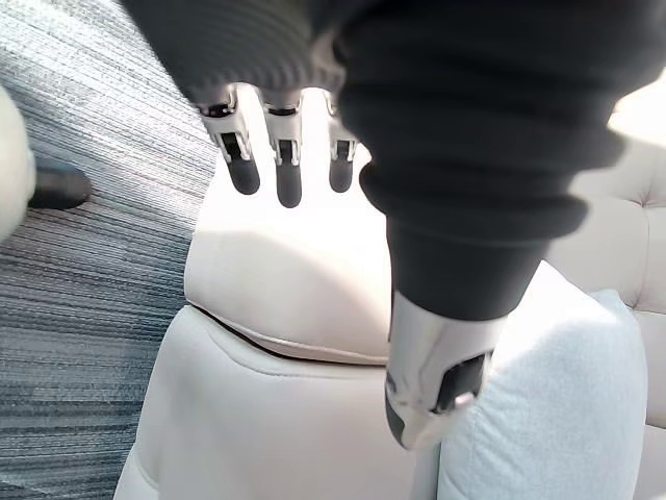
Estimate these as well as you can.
depth of the point at column 336, row 91: 7 cm.
measured distance the point at column 150, row 100 to the point at column 67, row 131: 12 cm.
depth to the point at column 524, row 304: 33 cm.
